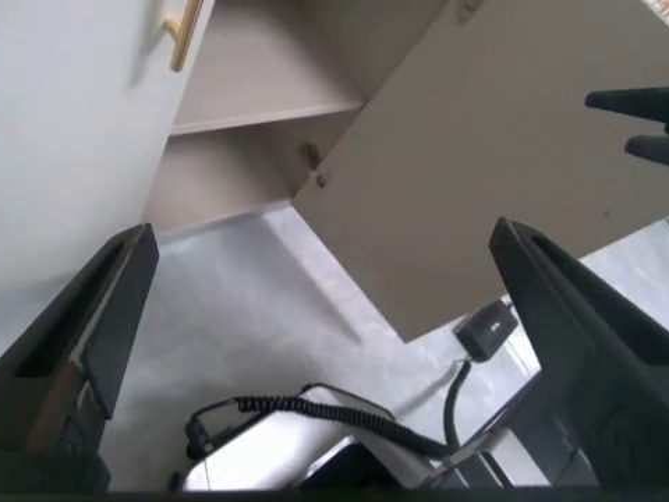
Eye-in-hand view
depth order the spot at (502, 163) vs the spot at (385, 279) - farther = spot at (385, 279)
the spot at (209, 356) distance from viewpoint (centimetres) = 82.4
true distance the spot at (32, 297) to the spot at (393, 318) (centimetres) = 63.6
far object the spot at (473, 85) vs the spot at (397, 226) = spot at (397, 226)
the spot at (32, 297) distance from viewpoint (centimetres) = 69.9
